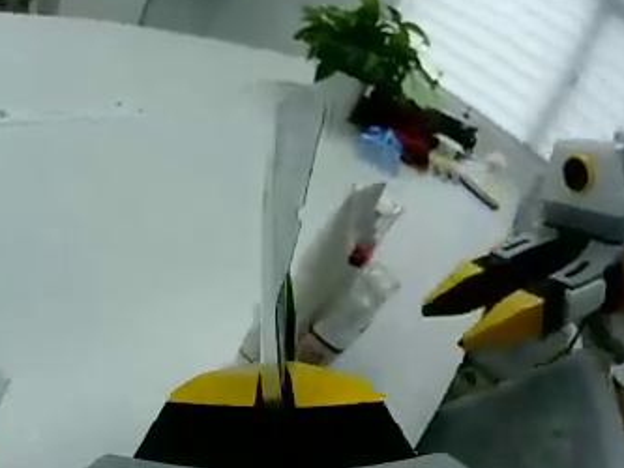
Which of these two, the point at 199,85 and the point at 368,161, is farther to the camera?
the point at 368,161

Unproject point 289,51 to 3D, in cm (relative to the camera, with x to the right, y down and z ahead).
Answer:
(-13.3, -125.6, 253.8)

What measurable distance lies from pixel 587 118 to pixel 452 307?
2.279 metres

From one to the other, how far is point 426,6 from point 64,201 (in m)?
2.389

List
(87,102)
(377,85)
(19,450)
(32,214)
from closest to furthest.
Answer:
(19,450)
(32,214)
(87,102)
(377,85)

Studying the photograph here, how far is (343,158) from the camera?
32.14 inches

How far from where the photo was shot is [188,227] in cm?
41.1

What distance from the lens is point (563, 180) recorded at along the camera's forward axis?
23.7cm

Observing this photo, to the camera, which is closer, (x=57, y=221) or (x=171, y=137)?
(x=57, y=221)

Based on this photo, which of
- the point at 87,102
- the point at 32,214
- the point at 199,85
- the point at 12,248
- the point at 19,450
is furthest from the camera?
the point at 199,85

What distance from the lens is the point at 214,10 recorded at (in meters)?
2.661

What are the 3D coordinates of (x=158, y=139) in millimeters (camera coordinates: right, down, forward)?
(-217, -133, 522)

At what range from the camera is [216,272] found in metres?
0.378

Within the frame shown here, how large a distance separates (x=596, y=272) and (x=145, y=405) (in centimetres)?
30.1

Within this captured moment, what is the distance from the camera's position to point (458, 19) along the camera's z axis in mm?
2008

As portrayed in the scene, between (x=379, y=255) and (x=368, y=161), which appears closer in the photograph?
(x=379, y=255)

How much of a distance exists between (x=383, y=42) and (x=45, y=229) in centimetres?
92.5

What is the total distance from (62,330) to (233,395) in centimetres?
22.8

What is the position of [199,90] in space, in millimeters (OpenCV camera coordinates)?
(-228, -293, 754)

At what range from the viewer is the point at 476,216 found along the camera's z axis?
0.964 m

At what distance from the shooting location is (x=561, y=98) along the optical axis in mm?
1858

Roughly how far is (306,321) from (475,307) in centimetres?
11.0

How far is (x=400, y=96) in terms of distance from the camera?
1.023m
